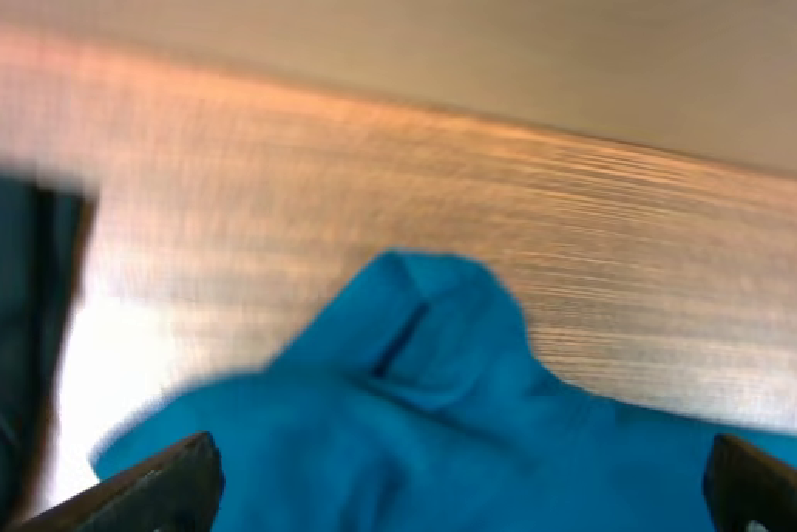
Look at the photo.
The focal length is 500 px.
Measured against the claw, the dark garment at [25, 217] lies left.
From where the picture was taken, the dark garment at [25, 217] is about 16.8 cm away.
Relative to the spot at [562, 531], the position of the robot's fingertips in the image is higher.
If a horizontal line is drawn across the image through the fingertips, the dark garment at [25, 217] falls above it.
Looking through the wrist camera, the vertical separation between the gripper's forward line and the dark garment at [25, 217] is 1.7 cm up.
